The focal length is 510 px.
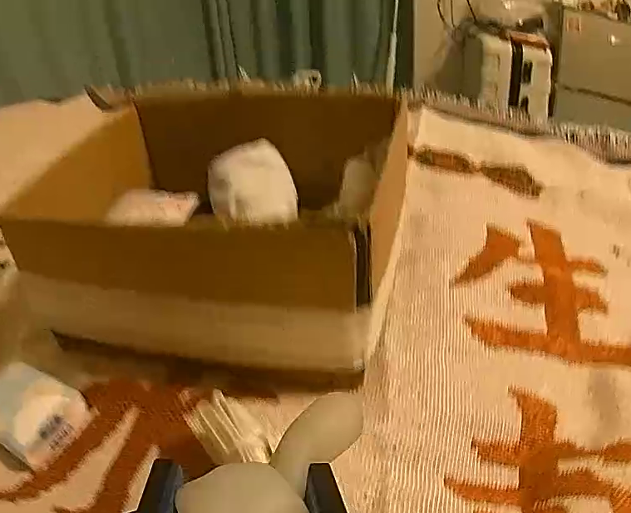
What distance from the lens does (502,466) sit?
9.25 inches

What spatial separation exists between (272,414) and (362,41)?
2.134 m

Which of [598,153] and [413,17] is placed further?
[413,17]

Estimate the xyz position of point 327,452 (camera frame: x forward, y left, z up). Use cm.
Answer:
(12.2, -0.4, -4.9)

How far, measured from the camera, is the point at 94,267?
25.3 centimetres

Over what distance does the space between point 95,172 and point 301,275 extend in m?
0.207

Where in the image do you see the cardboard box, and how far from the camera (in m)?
[209,266], 0.236 m

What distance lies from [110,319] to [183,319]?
5.0 cm

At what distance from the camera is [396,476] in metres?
0.227

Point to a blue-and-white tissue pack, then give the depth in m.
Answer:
(30, 418), 0.244 m

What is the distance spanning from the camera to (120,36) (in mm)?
1532

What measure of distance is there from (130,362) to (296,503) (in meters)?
0.229

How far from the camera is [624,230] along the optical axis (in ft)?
1.326

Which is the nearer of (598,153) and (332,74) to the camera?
(598,153)

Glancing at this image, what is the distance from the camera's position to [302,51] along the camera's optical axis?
7.182 ft

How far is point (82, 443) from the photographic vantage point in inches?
9.74

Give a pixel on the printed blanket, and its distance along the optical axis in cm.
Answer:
(616, 451), 23.1 cm

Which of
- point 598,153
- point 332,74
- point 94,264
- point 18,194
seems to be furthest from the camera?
point 332,74

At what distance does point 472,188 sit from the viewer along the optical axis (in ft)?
1.482

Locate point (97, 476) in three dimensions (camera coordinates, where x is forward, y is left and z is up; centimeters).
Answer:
(22.6, 11.0, -11.0)
